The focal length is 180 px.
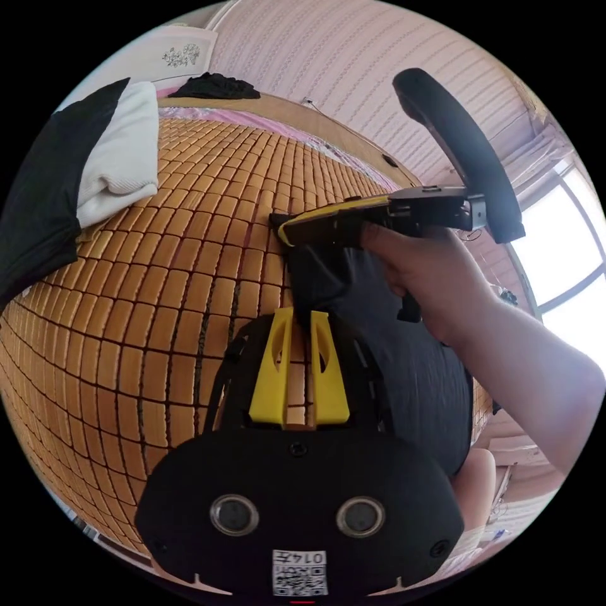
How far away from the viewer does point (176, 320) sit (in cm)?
14.2

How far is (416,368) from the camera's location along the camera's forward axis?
0.862 feet

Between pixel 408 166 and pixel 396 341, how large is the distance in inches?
82.72

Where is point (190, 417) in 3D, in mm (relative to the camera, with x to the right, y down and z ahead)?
(-100, 95, 118)

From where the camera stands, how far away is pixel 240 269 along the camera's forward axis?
0.627 feet

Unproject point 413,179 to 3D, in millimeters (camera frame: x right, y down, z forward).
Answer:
(923, -1092, 1097)

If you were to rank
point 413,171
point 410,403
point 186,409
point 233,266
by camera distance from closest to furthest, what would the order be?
1. point 186,409
2. point 233,266
3. point 410,403
4. point 413,171

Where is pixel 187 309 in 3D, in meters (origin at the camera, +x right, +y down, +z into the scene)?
(-0.115, 0.001, 0.151)

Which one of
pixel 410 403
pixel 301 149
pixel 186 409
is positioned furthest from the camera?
pixel 301 149

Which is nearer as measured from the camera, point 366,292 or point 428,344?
point 366,292

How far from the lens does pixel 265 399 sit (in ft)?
0.215

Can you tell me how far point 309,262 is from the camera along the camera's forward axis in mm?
226

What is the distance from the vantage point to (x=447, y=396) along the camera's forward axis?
29.0 cm

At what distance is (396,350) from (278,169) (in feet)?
1.327

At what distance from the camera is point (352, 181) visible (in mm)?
443

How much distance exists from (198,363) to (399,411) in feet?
0.886

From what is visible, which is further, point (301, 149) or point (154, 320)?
point (301, 149)

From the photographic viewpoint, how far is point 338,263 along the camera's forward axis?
0.243m

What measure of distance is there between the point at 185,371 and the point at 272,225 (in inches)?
8.24

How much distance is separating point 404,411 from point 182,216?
0.414 metres

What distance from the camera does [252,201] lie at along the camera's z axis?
23.2 centimetres

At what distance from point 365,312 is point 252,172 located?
1.026 ft

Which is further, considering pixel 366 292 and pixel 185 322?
pixel 366 292
